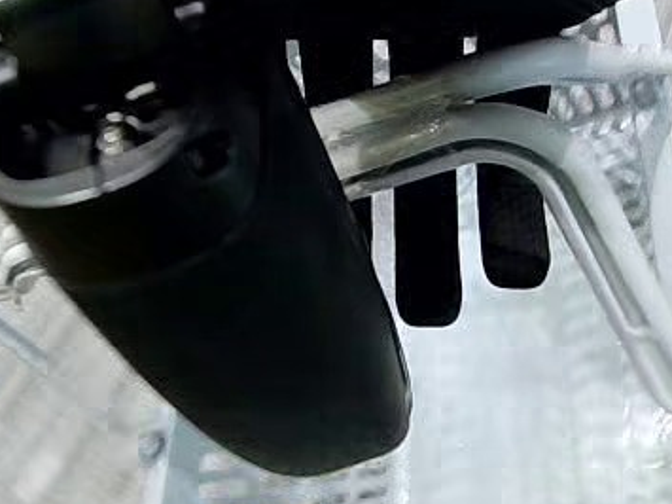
Question: Judge whether the surface at (298, 95) lies more than 0.04 meters away from the camera. (Y/N)
Answer: Y

Question: Judge whether the surface at (141, 402) lies more than 2 meters away from the camera. (Y/N)
Answer: N

Question: Judge whether the surface at (366, 423) lies more than 0.05 meters away from the camera. (Y/N)
Answer: Y

Question: Judge whether the surface at (305, 431) lies more than 0.06 meters away from the camera. (Y/N)
Answer: Y

Question: Judge whether the surface at (667, 334) lies more than 0.1 meters away from the camera. (Y/N)
Answer: Y

Question: Judge whether the surface at (275, 67) lies more than 0.094 meters away from the camera. (Y/N)
Answer: N

Question: what is distance of the surface at (220, 283) to the camera
(Unit: m)
Answer: 0.063 meters

